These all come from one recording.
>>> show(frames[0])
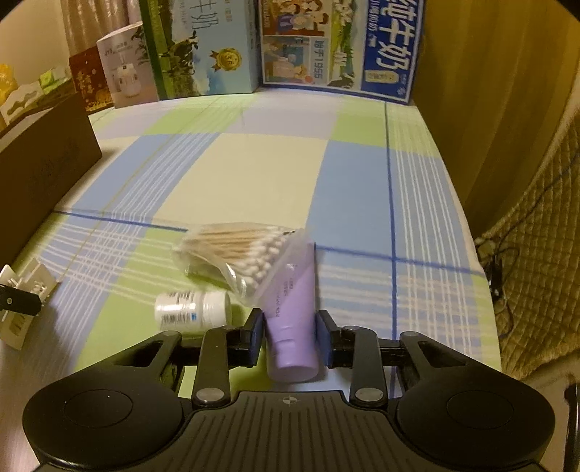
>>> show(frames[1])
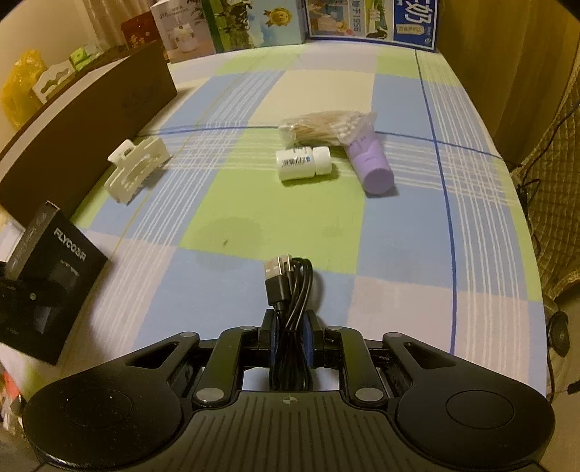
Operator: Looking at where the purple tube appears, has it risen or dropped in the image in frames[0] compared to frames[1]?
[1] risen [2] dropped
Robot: 2
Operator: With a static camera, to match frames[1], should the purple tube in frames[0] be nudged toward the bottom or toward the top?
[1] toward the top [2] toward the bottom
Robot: 1
